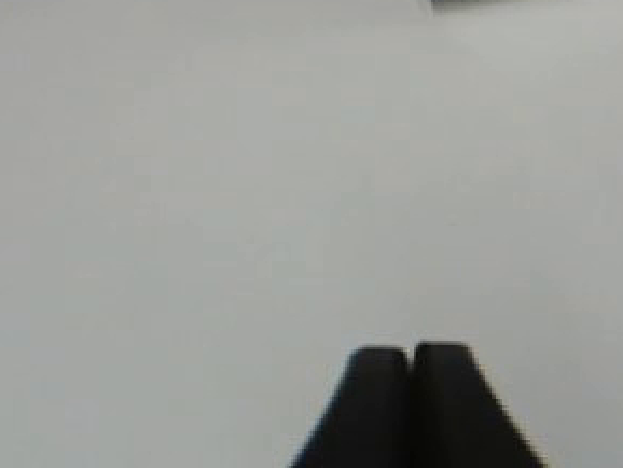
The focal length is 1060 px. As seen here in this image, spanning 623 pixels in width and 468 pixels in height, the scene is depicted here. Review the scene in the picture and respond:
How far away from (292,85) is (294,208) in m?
0.074

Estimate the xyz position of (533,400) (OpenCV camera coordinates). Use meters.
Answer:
(0.078, 0.058, 0.374)

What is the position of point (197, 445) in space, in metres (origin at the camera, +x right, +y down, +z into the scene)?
(-0.039, 0.073, 0.384)

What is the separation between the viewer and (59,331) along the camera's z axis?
42.6 cm

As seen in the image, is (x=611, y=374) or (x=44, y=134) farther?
(x=44, y=134)

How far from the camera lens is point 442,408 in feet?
0.331

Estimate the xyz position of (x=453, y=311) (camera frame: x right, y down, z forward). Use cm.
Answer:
(5.4, 2.9, 40.1)

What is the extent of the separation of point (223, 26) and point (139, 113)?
0.065 m

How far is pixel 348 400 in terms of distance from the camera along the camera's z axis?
0.339 feet

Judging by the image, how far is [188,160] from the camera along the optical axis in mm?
472

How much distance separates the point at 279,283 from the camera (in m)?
0.423

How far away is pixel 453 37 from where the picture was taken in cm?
49.5

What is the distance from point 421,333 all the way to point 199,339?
0.084 meters

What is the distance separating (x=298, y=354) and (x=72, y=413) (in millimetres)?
83

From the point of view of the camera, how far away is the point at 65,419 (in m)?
0.400

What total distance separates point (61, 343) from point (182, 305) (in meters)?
0.047

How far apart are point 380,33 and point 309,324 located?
166 mm

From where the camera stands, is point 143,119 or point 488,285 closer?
point 488,285

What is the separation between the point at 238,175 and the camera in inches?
18.20

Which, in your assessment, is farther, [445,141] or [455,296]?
[445,141]

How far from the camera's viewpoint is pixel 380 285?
1.359ft
